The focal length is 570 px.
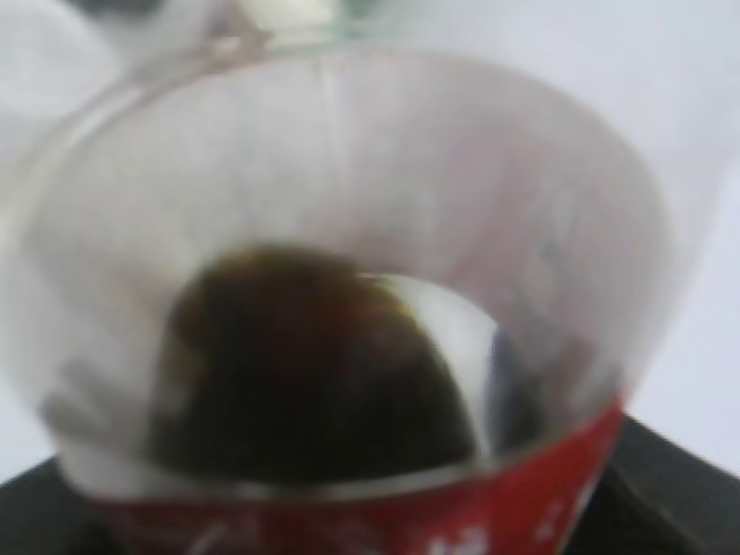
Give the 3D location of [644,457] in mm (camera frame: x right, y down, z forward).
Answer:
(35, 26, 74)

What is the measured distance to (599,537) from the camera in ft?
0.217

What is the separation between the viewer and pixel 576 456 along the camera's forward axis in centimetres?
7.5

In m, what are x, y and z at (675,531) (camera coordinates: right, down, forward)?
(0.030, 0.027, 0.057)

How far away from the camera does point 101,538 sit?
5.7 cm

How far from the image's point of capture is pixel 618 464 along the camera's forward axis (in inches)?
2.86

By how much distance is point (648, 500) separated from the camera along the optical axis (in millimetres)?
64

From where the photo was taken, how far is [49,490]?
67 mm

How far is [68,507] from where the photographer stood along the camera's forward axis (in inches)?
2.49

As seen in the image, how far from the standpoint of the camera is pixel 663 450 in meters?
0.077
